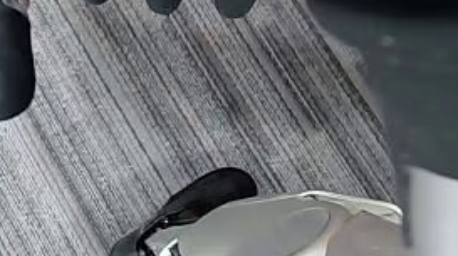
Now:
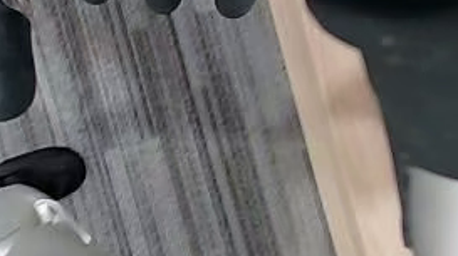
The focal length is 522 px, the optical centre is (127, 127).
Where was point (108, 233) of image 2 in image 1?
hidden
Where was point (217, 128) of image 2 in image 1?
hidden
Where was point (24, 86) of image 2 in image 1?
on the gripper
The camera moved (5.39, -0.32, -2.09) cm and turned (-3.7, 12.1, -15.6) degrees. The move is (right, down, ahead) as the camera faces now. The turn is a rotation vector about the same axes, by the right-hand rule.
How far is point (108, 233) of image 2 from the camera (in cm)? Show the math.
Same point in image 1: hidden, so can't triangulate
Estimated depth ≈ 64.1 cm
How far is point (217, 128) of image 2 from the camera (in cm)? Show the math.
Same point in image 1: hidden, so can't triangulate
Estimated depth ≈ 68.3 cm
